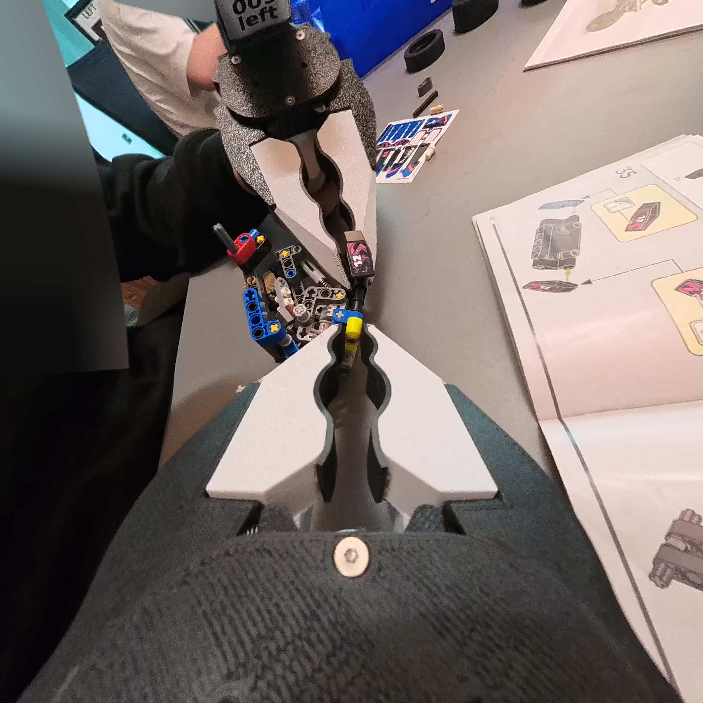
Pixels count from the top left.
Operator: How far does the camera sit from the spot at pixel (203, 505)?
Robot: It's about 2.4 in away.
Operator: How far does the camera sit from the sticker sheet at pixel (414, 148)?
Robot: It's about 10.3 in away.
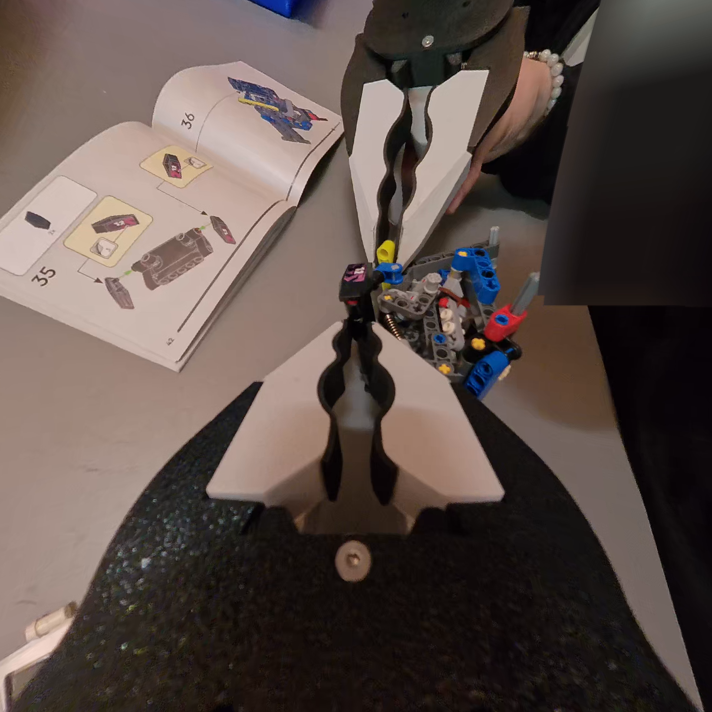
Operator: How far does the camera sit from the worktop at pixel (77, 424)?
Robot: It's about 4.9 in away.
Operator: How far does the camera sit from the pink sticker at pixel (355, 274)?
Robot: It's about 5.2 in away.
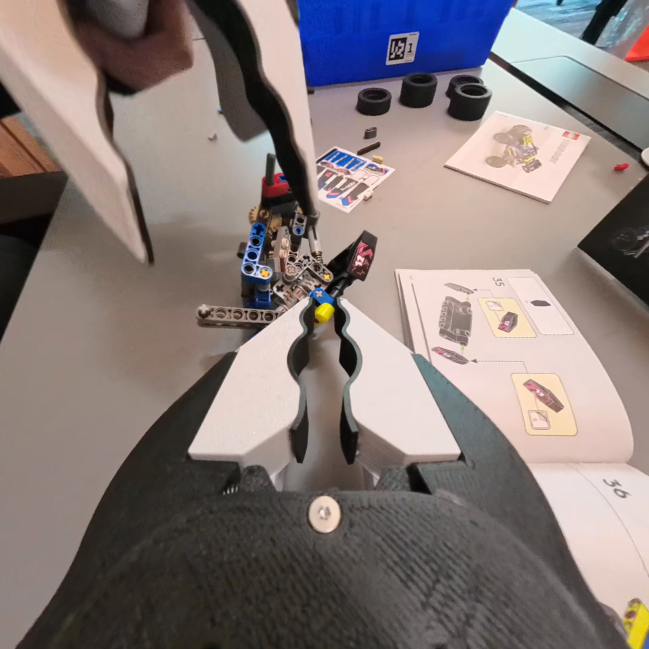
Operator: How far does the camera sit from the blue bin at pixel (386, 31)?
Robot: It's about 13.8 in away.
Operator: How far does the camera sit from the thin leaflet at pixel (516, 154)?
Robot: It's about 11.2 in away.
